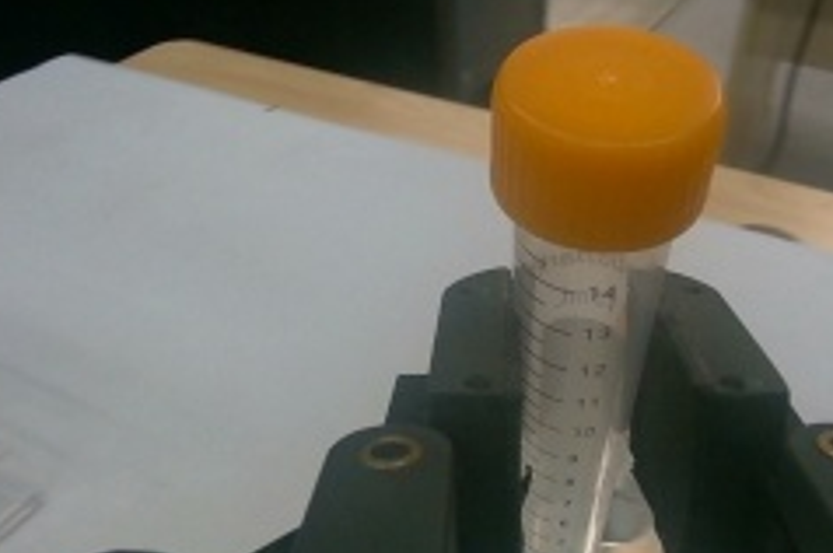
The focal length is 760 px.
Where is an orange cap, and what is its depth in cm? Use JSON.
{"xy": [607, 99], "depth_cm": 5.8}
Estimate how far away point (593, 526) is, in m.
0.108
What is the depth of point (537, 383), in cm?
8.6
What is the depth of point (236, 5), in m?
1.319
